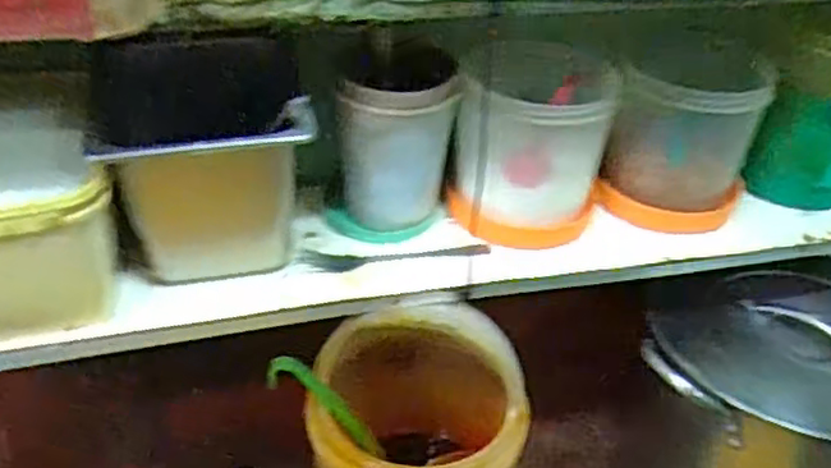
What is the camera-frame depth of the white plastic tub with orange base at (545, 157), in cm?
72.5
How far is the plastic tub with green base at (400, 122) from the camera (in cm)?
69.1
